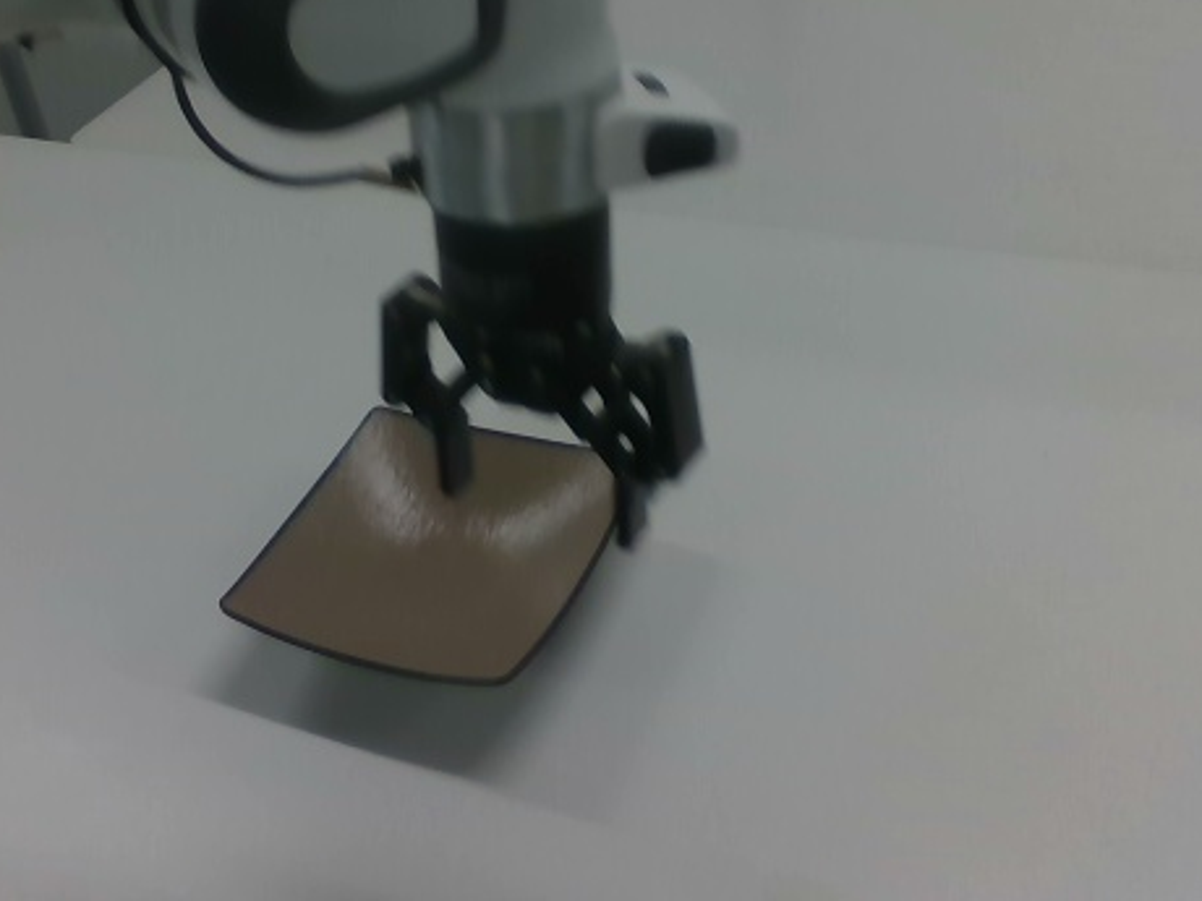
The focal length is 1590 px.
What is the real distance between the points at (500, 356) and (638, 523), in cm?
9.6
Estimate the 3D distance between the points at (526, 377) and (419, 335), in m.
0.062
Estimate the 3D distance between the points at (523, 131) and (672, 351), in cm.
12.1
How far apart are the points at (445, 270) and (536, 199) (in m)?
0.062
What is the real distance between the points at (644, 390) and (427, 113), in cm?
14.7
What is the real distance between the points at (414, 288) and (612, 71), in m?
0.154
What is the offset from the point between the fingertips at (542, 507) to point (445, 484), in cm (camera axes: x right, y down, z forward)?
-4.5, -0.9, 1.1
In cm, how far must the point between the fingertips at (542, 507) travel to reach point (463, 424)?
5.3
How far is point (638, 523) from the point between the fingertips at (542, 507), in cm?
5.5
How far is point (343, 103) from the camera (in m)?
0.544
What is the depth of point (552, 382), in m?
0.667
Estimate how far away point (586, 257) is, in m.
0.638
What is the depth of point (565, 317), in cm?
64.5
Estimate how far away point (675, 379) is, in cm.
65.5
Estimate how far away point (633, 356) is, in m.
0.657
